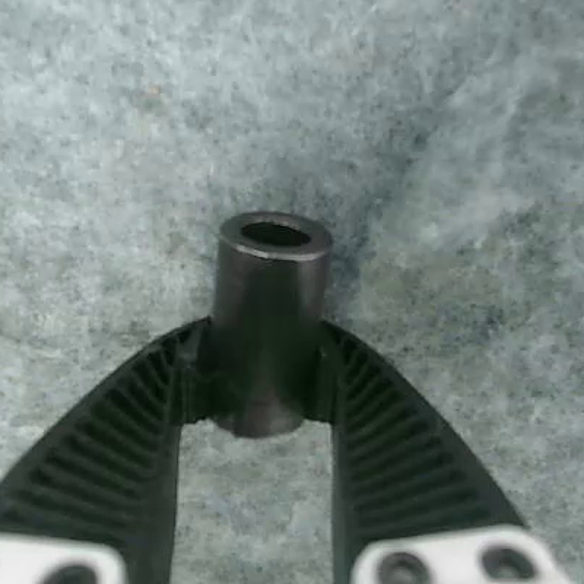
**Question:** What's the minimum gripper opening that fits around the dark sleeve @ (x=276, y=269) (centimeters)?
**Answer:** Looks like 1.7 centimeters.

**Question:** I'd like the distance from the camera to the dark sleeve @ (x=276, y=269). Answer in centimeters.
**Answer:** The camera is 9.9 centimeters from the dark sleeve @ (x=276, y=269).

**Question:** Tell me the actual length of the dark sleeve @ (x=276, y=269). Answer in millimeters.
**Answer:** It's 39 millimeters long.

